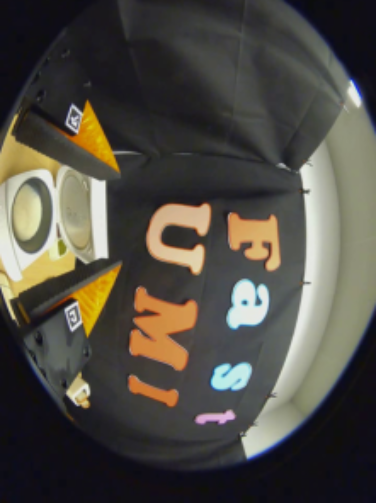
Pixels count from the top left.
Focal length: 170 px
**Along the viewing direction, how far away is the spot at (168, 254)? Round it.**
70 centimeters

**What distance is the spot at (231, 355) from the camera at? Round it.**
64 centimeters

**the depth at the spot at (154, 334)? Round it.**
65 centimeters

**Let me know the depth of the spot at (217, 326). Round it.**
66 centimeters

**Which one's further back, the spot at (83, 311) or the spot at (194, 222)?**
the spot at (194, 222)

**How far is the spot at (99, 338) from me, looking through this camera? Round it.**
64 centimeters

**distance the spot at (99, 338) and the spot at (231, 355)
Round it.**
70 centimeters

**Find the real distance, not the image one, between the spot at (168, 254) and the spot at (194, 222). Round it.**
19 centimeters

